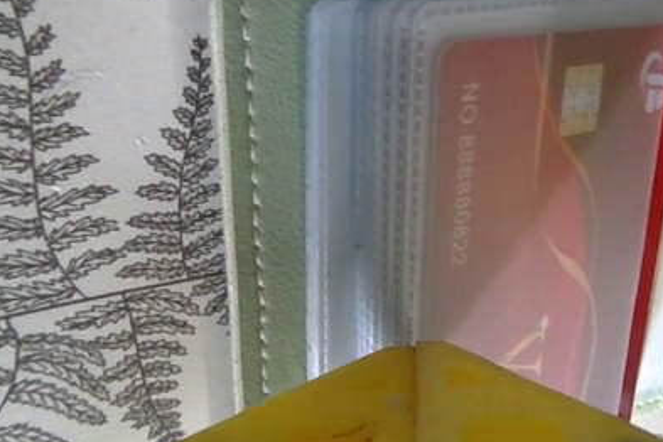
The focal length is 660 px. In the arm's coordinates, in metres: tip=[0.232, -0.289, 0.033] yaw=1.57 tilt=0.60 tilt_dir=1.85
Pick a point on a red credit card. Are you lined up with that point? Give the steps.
Red credit card: pixel (571, 223)
Spot straight below the gripper: (358, 321)
Offset right in the image: about 0.033 m
Offset up in the image: about 0.014 m
Image right, in the arm's axes = (cos(yaw), sin(yaw)) = (cos(1.57), sin(1.57)) = (0.001, 1.000)
Image up, in the arm's axes = (-sin(yaw), cos(yaw)) = (-1.000, 0.001)
Move = offset right * image right + offset up * image up = 0.033 * (0.001, 1.000) + 0.014 * (-1.000, 0.001) = (-0.014, 0.033) m
Target = tip + move = (0.232, -0.289) + (-0.014, 0.033) = (0.218, -0.256) m
Length of the move = sqrt((-0.014)^2 + 0.033^2) = 0.036 m
Lined up (within 0.02 m)? 0.036 >= 0.02, so no
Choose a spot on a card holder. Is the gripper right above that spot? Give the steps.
Card holder: pixel (255, 188)
Spot straight below the gripper: (358, 321)
Offset right in the image: about -0.017 m
Offset up in the image: about 0.028 m
Image right, in the arm's axes = (cos(yaw), sin(yaw)) = (cos(1.57), sin(1.57)) = (0.001, 1.000)
Image up, in the arm's axes = (-sin(yaw), cos(yaw)) = (-1.000, 0.001)
Move = offset right * image right + offset up * image up = -0.017 * (0.001, 1.000) + 0.028 * (-1.000, 0.001) = (-0.028, -0.017) m
Target = tip + move = (0.232, -0.289) + (-0.028, -0.017) = (0.204, -0.306) m
Length of the move = sqrt((-0.028)^2 + (-0.017)^2) = 0.033 m
Lined up (within 0.02 m)? 0.033 >= 0.02, so no
